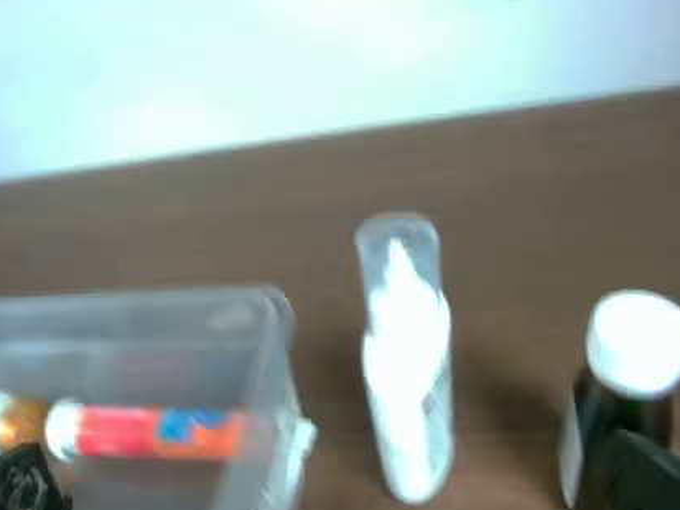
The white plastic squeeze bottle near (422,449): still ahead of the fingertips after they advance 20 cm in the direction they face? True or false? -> false
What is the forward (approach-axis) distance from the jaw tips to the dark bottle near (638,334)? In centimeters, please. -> approximately 8.4 cm
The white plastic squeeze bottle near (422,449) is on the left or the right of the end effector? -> right
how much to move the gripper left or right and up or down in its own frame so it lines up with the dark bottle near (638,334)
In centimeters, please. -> right by 11.1 cm, down by 2.1 cm
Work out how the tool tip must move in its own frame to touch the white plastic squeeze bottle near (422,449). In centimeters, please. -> right by 5.0 cm, down by 9.6 cm, forward by 11.0 cm
